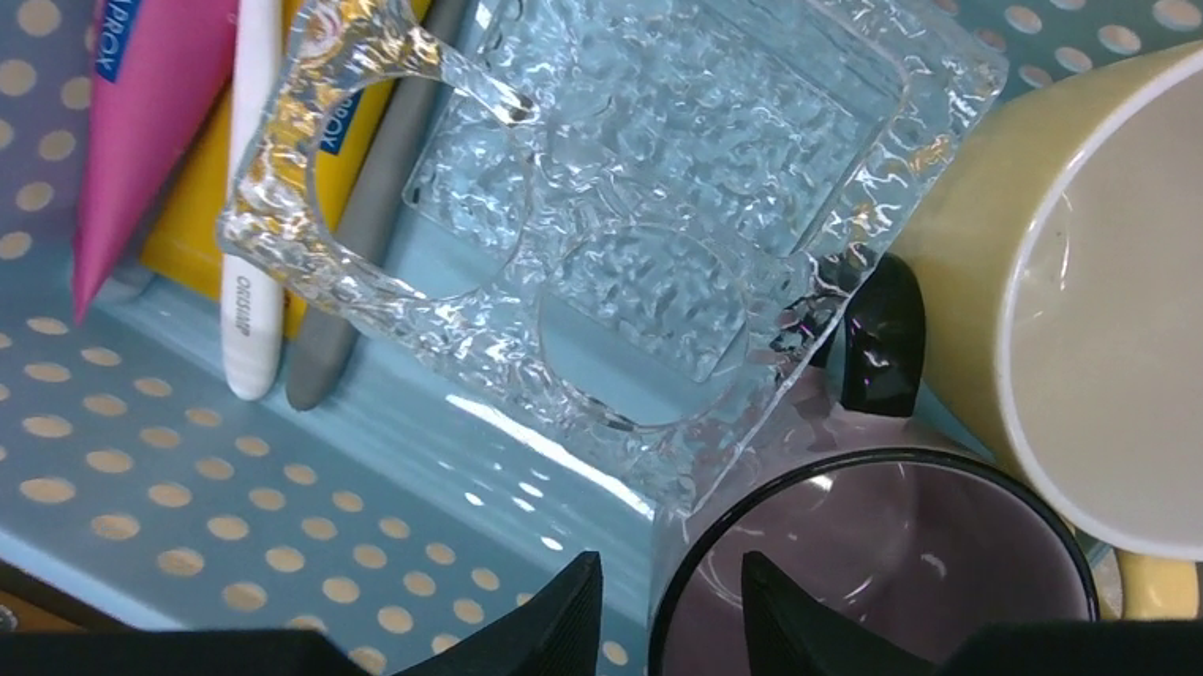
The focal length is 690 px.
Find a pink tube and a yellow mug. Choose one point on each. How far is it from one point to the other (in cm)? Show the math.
Pink tube: at (135, 128), depth ~ 15.3 cm
Yellow mug: at (1172, 269), depth ~ 15.3 cm
Offset across the image ~ 23.6 cm
Depth offset = 15.3 - 15.3 = 0.0 cm
Straight-line distance = sqrt(offset across the image**2 + depth offset**2) = sqrt(23.6**2 + 0.0**2) = 23.6 cm
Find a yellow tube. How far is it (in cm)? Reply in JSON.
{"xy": [188, 237], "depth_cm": 18.4}
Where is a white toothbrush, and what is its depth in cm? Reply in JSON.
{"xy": [253, 329], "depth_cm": 18.9}
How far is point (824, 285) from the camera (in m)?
0.121
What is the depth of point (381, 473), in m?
0.214
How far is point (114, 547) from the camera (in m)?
0.140
